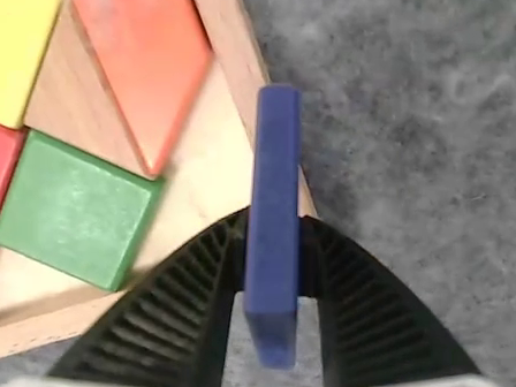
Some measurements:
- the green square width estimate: 4cm
